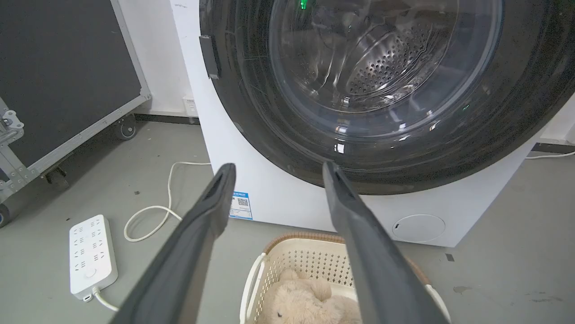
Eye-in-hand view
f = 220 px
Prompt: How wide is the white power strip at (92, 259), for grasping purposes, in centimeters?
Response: 11.0 centimeters

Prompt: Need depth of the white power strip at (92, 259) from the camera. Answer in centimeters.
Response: 53.1 centimeters

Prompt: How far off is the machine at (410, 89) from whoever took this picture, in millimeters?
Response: 363 millimeters

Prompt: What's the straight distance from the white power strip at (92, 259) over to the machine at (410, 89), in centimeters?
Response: 80.5 centimeters

